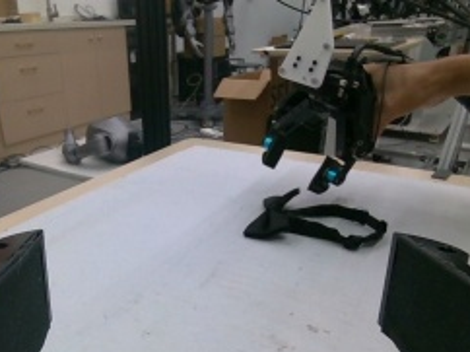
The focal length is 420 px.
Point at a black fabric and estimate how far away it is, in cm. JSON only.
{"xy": [280, 220], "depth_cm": 43.5}
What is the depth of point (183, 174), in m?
0.62
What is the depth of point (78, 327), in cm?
32.1
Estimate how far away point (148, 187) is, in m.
0.57
